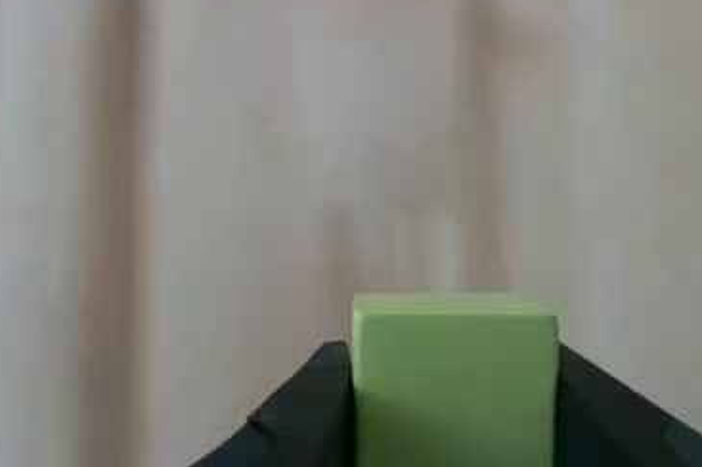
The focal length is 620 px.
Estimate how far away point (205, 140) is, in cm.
16.9
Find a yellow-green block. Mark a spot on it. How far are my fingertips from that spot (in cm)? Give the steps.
Where the fingertips would meet: at (446, 376), depth ≈ 11.0 cm
Yellow-green block: at (454, 355), depth ≈ 8.5 cm
Forward = object depth - fingertip depth = 8.5 - 11.0 = -2.5 cm
Right of the fingertips ≈ -0.1 cm
Down from the fingertips ≈ -0.7 cm
Total distance = √(forward² + right² + down²) = √((-2.5)² + (-0.1)² + (-0.7)²) = 2.6 cm
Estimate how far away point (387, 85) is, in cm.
17.3
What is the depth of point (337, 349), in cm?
10.3
